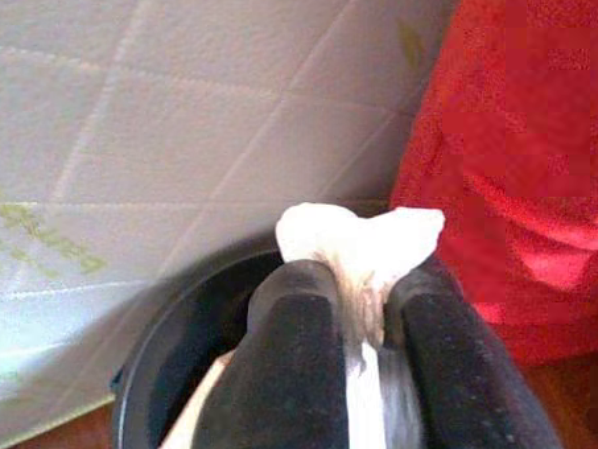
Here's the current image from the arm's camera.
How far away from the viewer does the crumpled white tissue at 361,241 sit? approximately 9.2 cm
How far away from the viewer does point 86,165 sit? approximately 29.3 cm
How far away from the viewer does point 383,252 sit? approximately 8.8 cm
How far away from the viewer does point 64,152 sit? approximately 27.8 cm
